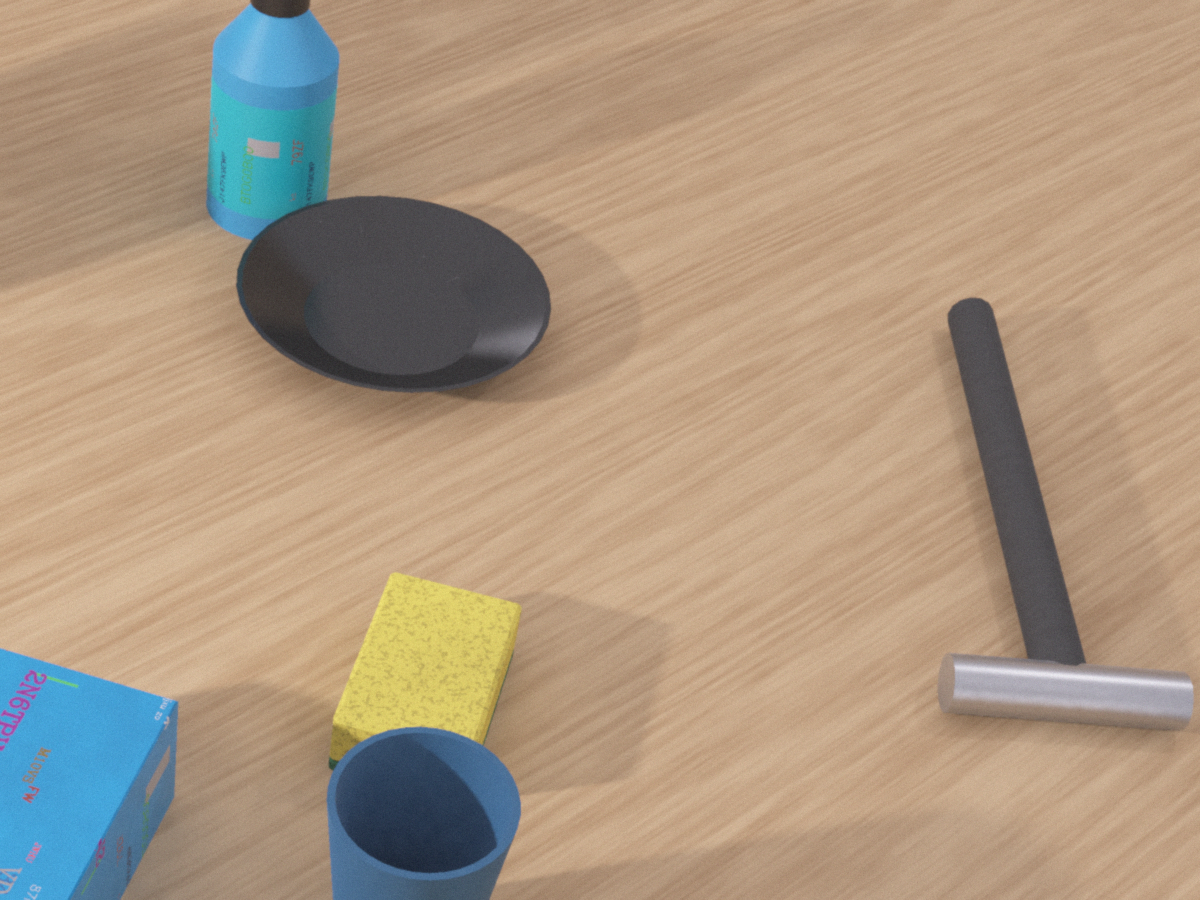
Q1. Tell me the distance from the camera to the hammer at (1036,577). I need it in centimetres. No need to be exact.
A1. It's roughly 105 cm from the lens.

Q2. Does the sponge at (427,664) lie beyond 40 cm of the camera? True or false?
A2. true

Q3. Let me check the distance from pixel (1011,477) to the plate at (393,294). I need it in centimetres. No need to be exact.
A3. I'd say 33 cm.

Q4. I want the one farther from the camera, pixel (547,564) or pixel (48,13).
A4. Pixel (48,13) is deeper.

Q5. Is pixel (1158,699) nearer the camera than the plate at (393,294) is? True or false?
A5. true

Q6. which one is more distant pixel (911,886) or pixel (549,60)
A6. Pixel (549,60), it's more distant.

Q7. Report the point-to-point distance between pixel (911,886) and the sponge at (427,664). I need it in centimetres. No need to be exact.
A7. 22 cm or so.

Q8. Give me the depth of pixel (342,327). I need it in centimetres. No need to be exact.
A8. 114 cm, roughly.

